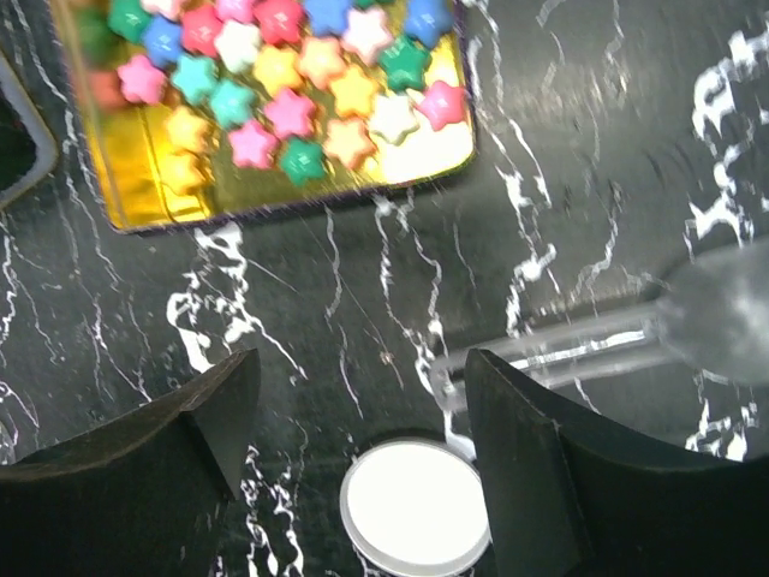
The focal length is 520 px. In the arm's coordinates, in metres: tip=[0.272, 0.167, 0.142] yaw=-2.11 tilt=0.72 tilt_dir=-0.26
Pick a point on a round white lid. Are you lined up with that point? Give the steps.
Round white lid: pixel (411, 498)
Where the gripper would land if lowered vertically: (420, 284)
Gap right in the image ≈ -0.002 m
Gap up in the image ≈ -0.123 m
Image right, in the arm's axes = (cos(yaw), sin(yaw)) = (cos(-2.11), sin(-2.11)) = (-0.513, -0.858)
Image up, in the arm's axes = (-sin(yaw), cos(yaw)) = (0.858, -0.513)
Move = gap right × image right + gap up × image up = -0.002 × (-0.513, -0.858) + (-0.123) × (0.858, -0.513) = (-0.105, 0.065) m
Target = tip + move = (0.272, 0.167) + (-0.105, 0.065) = (0.167, 0.232) m
Distance to move = √((-0.105)² + 0.065²) = 0.123 m
Lined up (within 0.02 m)? 0.123 ≥ 0.02, so no
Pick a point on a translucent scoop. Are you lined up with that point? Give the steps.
Translucent scoop: pixel (765, 307)
Where the gripper would land if lowered vertically: (420, 284)
Gap right in the image ≈ 0.163 m
Gap up in the image ≈ -0.006 m
Image right, in the arm's axes = (cos(yaw), sin(yaw)) = (cos(-2.11), sin(-2.11)) = (-0.513, -0.858)
Image up, in the arm's axes = (-sin(yaw), cos(yaw)) = (0.858, -0.513)
Move = gap right × image right + gap up × image up = 0.163 × (-0.513, -0.858) + (-0.006) × (0.858, -0.513) = (-0.089, -0.137) m
Target = tip + move = (0.272, 0.167) + (-0.089, -0.137) = (0.183, 0.030) m
Distance to move = √((-0.089)² + (-0.137)²) = 0.163 m
Lined up (within 0.02 m)? 0.163 ≥ 0.02, so no
